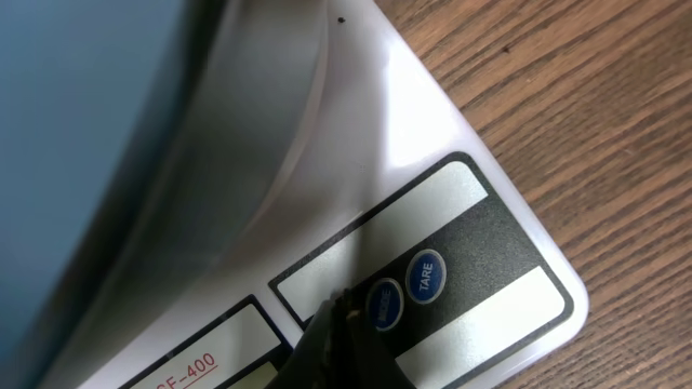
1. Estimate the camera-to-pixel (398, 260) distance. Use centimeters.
10.0
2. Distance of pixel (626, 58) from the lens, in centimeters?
10.9
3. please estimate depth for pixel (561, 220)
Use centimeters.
11.0
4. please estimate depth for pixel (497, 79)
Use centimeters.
11.5
